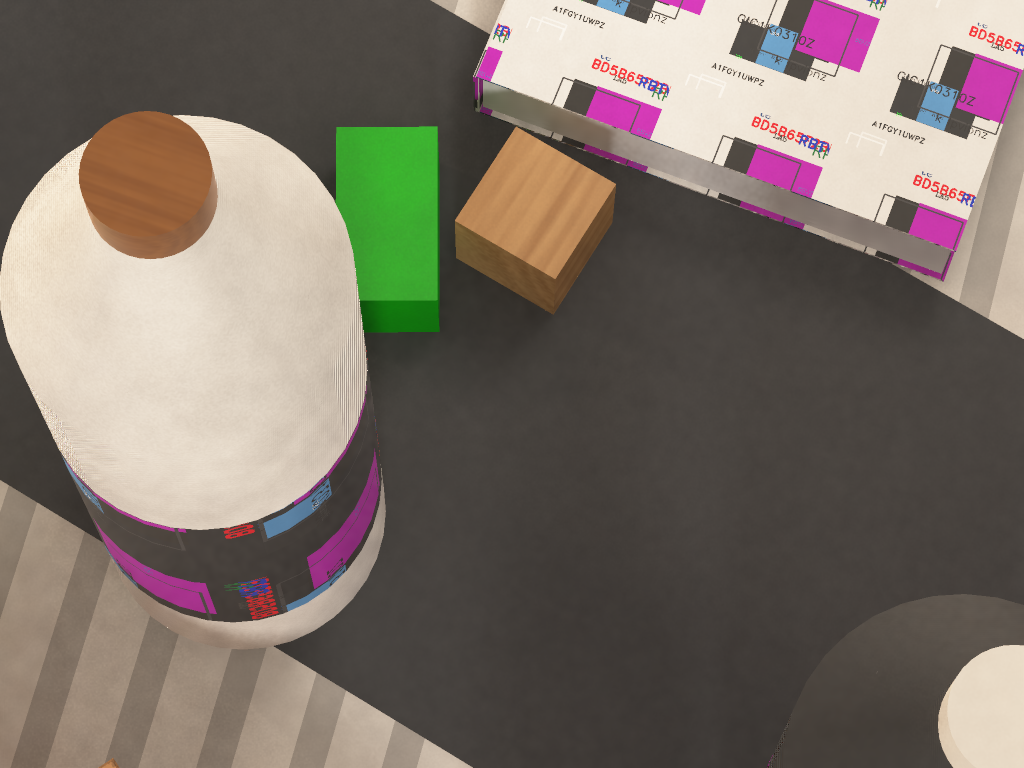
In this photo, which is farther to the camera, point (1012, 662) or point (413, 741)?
point (413, 741)

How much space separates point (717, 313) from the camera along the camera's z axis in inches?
42.23

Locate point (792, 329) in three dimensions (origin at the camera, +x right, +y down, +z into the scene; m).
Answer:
(0.089, -0.017, 1.071)

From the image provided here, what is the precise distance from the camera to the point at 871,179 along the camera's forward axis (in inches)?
41.44

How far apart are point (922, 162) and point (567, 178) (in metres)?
0.112

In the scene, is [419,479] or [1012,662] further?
[419,479]

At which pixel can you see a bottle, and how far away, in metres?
[203, 372], 0.800 metres

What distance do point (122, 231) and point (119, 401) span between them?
0.068 meters

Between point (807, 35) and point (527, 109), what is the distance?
0.303 ft

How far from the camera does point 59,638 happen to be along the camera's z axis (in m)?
1.042

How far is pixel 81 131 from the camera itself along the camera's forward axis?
1089 mm

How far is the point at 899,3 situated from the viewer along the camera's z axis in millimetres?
1069

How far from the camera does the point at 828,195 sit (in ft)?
3.449

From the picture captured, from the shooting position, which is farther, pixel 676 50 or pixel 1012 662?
pixel 676 50

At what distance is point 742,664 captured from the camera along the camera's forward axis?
1.041m

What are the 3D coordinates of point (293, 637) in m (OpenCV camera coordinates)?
(-0.068, 0.078, 1.039)

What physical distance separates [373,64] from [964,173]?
19.6cm

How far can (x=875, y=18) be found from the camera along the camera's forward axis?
106.8cm
